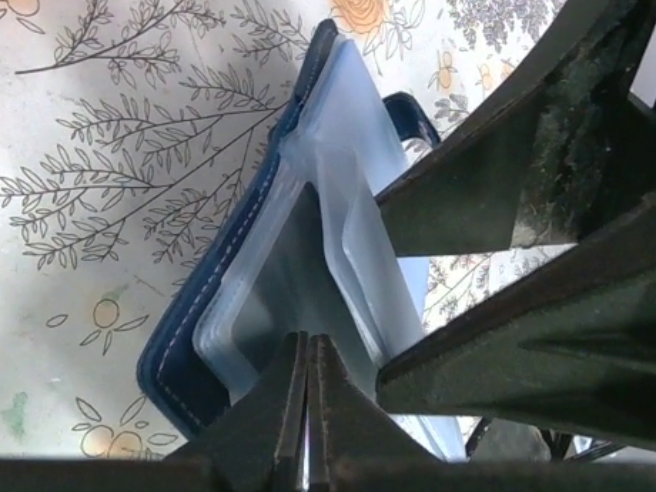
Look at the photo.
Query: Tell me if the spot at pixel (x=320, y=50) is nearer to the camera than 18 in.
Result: yes
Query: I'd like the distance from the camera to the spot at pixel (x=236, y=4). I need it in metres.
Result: The depth of the spot at pixel (x=236, y=4) is 0.218 m.
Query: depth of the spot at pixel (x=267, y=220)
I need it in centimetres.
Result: The distance between the lens and the spot at pixel (x=267, y=220) is 15.2 cm.
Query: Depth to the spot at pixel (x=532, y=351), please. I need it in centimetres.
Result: Relative to the camera, the spot at pixel (x=532, y=351) sits at a depth of 13.4 cm.
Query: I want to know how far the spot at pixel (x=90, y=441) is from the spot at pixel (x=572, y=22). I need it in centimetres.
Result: A straight line from the spot at pixel (x=90, y=441) to the spot at pixel (x=572, y=22) would be 17.5 cm long.
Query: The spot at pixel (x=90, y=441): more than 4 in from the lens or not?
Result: yes
